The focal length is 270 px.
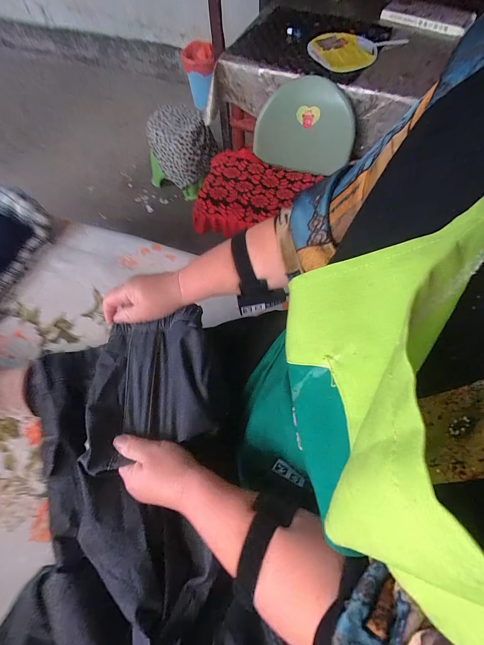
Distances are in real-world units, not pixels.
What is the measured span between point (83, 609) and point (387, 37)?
147.8 cm

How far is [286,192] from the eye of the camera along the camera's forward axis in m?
0.85

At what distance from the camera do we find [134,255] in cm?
64.5

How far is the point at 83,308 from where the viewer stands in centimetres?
56.6

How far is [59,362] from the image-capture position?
400 millimetres

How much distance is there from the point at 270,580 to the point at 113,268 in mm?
604

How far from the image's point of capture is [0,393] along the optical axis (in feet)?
1.46

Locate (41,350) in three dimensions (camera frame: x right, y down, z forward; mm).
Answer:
(-399, 56, 541)

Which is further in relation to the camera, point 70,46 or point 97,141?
point 70,46

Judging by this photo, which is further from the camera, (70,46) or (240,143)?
(70,46)

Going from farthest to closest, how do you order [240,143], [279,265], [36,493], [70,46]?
[70,46] → [240,143] → [36,493] → [279,265]

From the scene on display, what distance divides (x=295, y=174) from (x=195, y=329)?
755mm

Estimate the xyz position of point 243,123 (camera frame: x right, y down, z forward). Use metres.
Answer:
(0.006, -0.747, 1.017)

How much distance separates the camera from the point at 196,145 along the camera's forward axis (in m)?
1.18

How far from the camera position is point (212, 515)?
245 millimetres

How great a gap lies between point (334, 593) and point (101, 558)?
24.2 centimetres

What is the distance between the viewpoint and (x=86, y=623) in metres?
0.30

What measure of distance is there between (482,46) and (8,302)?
76.5 cm

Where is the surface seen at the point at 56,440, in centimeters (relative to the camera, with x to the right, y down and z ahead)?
(-25.7, 16.3, 37.6)

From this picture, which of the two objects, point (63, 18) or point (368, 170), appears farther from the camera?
point (63, 18)

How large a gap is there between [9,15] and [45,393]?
2.69m

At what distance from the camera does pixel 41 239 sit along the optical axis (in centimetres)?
62.7

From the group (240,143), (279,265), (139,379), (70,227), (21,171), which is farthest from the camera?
(21,171)
